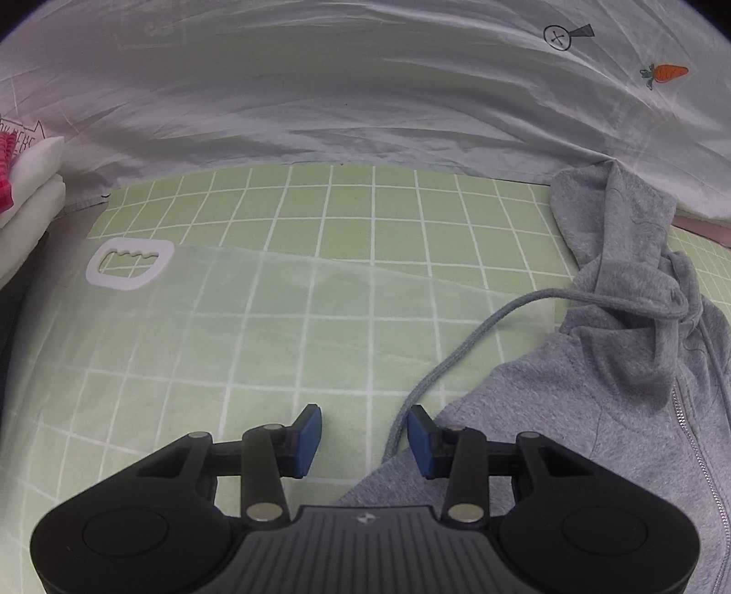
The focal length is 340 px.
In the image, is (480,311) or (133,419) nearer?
(133,419)

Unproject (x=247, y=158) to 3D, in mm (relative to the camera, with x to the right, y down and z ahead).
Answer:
(-114, -170, 288)

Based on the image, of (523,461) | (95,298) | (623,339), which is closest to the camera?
(523,461)

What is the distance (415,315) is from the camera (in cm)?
20.1

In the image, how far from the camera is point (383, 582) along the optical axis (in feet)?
0.141

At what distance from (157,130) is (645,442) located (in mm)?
478

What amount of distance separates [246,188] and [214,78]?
0.116 meters

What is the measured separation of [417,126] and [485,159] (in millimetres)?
72

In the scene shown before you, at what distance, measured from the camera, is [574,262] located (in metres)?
0.234

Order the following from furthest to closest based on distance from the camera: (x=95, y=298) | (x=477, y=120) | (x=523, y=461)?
(x=477, y=120) > (x=95, y=298) > (x=523, y=461)

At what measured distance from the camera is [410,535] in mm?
54

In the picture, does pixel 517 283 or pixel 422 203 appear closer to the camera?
pixel 517 283

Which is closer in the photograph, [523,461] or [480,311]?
[523,461]

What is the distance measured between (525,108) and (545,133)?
34mm

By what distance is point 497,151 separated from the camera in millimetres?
277

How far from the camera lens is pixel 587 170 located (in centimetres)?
26.4

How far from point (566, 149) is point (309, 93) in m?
0.252

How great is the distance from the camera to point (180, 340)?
18.9cm

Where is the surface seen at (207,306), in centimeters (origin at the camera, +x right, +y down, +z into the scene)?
(-10.1, -1.7, 20.2)

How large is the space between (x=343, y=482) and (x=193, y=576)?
4.53 inches

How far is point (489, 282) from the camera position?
0.712 feet

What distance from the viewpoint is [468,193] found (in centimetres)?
27.5

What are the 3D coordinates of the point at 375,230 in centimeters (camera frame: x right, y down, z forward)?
(0.8, -7.5, 24.2)
